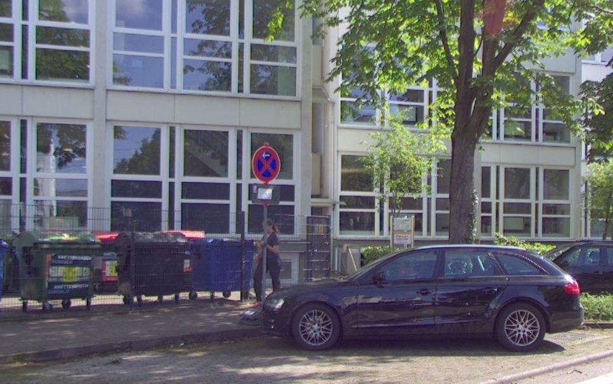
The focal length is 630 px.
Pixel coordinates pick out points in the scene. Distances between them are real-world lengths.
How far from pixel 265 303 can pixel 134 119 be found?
908 cm

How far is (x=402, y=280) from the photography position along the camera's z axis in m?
8.62

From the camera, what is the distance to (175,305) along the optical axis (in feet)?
40.8

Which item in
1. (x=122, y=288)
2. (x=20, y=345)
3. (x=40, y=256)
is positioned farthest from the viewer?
(x=122, y=288)

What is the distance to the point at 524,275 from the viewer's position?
345 inches

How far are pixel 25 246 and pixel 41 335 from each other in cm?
265

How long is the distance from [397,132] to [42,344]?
52.2ft

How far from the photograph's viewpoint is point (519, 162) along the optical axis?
83.6 ft

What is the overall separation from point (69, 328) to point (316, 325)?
397 cm

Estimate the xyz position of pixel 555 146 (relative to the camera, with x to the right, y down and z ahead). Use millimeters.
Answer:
(10073, -1747, 25873)

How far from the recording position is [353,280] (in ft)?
29.0

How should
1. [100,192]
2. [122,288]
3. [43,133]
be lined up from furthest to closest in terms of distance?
[43,133], [100,192], [122,288]

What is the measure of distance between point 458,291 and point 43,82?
12113 millimetres

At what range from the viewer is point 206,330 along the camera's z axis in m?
9.86

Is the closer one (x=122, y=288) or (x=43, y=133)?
(x=122, y=288)

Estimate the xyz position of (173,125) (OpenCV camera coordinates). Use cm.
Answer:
(-350, -167, 1676)

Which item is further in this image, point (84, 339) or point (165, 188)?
point (165, 188)

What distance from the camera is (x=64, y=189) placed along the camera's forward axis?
16322 millimetres

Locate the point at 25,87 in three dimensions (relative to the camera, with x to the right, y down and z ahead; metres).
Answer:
(-7.01, -2.50, 15.85)

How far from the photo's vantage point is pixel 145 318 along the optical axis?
35.8 feet

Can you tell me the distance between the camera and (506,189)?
82.8ft

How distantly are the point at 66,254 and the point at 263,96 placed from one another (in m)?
7.66

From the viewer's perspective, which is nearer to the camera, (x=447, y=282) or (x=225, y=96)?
(x=447, y=282)
